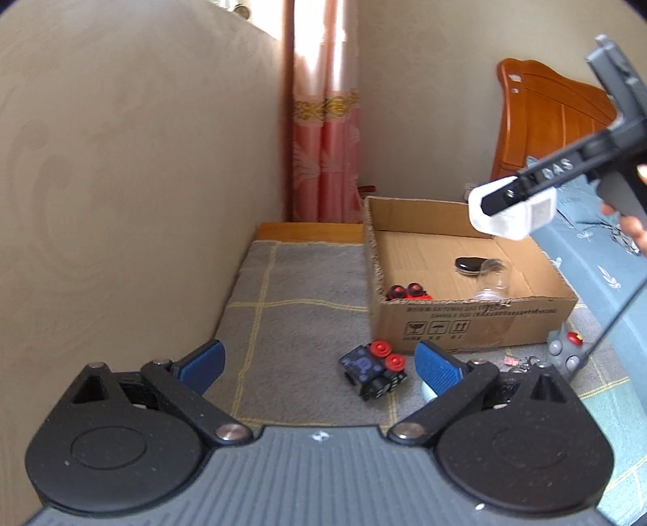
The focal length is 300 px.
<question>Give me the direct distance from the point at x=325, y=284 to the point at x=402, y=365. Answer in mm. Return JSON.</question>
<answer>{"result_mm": 155}</answer>
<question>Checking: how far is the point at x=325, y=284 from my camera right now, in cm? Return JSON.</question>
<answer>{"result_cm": 38.3}</answer>
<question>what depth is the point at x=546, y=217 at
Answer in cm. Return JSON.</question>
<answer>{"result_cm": 20.3}</answer>
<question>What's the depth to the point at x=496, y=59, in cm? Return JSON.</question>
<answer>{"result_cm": 96.5}</answer>
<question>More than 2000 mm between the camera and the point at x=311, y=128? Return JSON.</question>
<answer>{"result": false}</answer>
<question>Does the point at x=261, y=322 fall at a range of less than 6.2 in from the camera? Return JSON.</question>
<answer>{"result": false}</answer>
